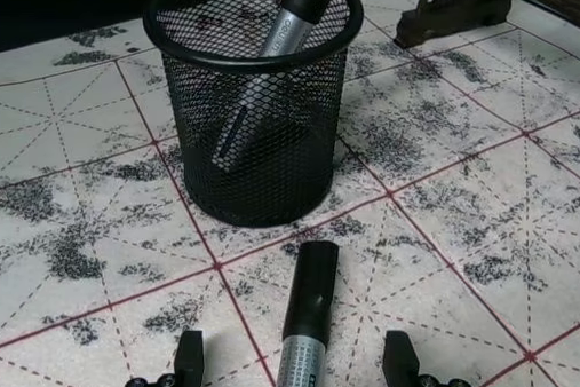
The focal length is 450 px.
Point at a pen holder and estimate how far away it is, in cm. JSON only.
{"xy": [269, 108], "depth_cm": 17.4}
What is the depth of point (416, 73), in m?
0.314
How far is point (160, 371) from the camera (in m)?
0.181
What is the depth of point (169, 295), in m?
0.202
